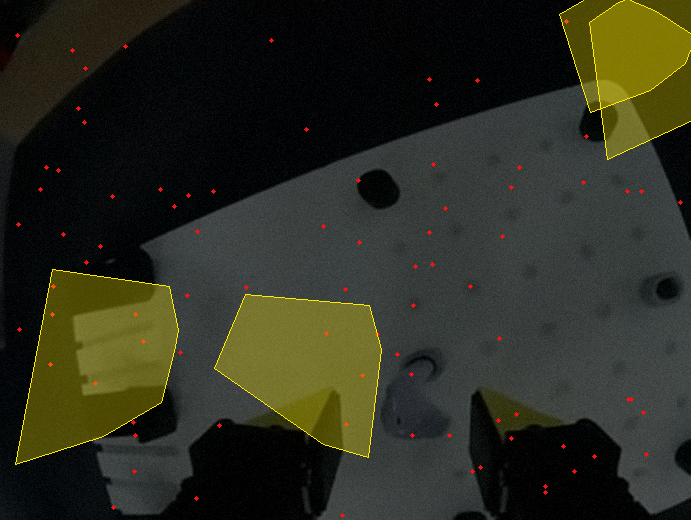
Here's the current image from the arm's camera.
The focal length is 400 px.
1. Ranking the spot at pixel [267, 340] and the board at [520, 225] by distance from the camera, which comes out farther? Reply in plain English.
The spot at pixel [267, 340].
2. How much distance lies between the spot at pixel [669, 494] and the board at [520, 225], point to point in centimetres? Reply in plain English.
Around 11.2 centimetres, point to point.
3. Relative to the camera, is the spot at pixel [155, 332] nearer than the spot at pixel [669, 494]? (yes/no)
no
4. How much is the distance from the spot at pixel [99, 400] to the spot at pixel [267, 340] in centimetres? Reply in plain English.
roughly 9.4 centimetres
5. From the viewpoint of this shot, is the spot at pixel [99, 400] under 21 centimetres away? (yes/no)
yes
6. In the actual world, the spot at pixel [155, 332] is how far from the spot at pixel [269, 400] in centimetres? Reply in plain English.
Best guess: 6.9 centimetres.
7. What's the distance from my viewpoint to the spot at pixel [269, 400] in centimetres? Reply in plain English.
It's roughly 14.6 centimetres from the lens.
